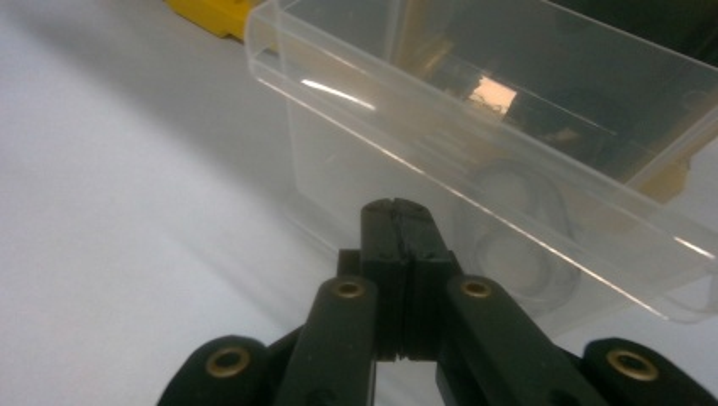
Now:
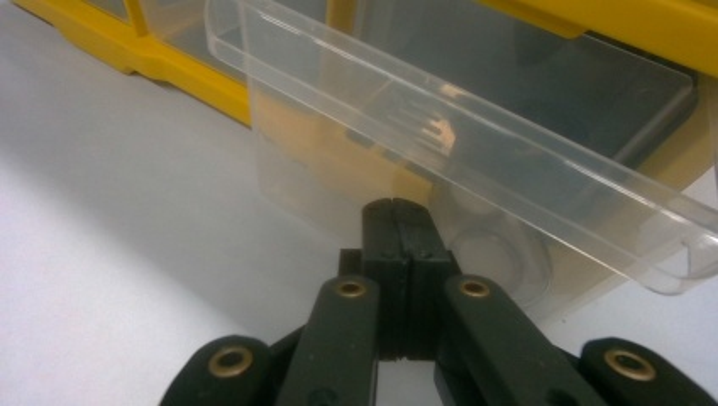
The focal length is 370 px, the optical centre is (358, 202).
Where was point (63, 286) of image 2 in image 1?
[191, 203]
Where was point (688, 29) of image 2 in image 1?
out of view
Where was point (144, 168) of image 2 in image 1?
[243, 115]
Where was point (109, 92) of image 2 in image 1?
[208, 52]
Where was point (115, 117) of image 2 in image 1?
[216, 73]
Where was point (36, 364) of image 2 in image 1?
[181, 256]
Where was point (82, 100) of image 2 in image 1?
[187, 59]
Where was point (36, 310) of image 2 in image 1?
[175, 218]
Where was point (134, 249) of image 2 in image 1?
[242, 178]
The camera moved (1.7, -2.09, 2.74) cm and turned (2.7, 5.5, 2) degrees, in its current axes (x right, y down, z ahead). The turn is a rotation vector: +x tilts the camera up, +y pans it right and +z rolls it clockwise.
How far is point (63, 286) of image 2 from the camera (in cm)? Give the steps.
Same point in image 1: (191, 203)
Lens distortion: small
Without the rotation = (191, 203) rotated by (-2.7, -5.5, -2) degrees = (146, 228)
Parallax in x = 146 − 63 = 83 px
Pixels from centre = 146 − 358 = -212 px
Depth = (focal length × move right − pixels from centre × move ahead) / parallax = (370 × 1.7 − (-212) × 2.74) / 83 = (629 − (-580.88)) / 83 = 1209.88 / 83 = 14.6 cm
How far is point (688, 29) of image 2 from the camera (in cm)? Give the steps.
Same point in image 1: out of view, so can't triangulate
Depth ≈ 8.6 cm
